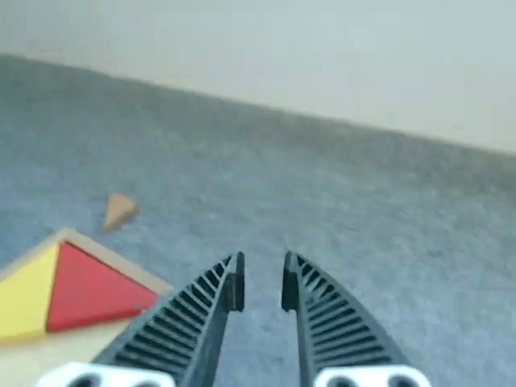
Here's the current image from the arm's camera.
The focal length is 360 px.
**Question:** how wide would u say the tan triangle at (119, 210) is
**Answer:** About 2.1 cm

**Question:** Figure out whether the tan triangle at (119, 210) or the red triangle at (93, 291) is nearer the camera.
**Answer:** The red triangle

